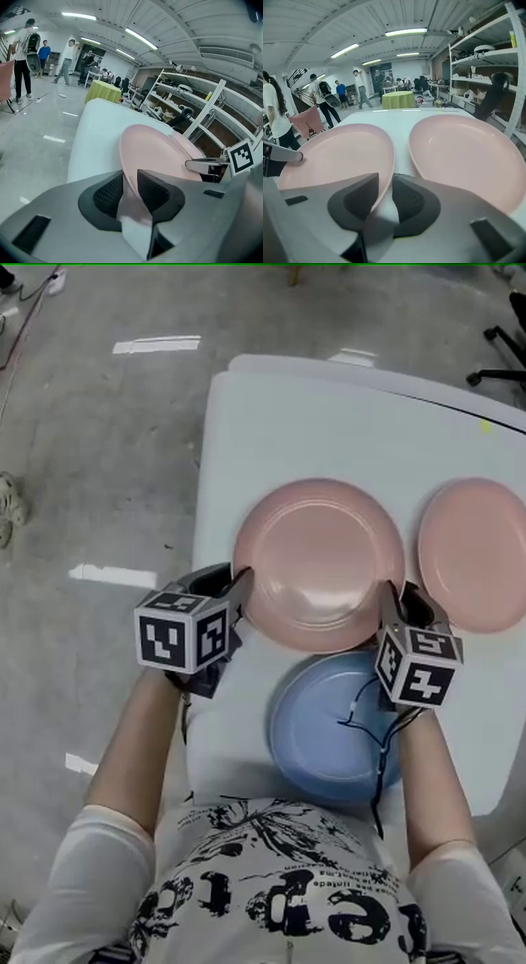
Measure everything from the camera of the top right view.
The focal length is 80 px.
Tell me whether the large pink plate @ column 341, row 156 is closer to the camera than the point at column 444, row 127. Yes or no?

yes

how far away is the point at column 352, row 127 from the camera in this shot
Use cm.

about 17.7 centimetres

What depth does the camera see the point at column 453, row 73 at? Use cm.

about 185.4 centimetres

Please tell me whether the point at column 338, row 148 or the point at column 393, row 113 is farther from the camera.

the point at column 393, row 113

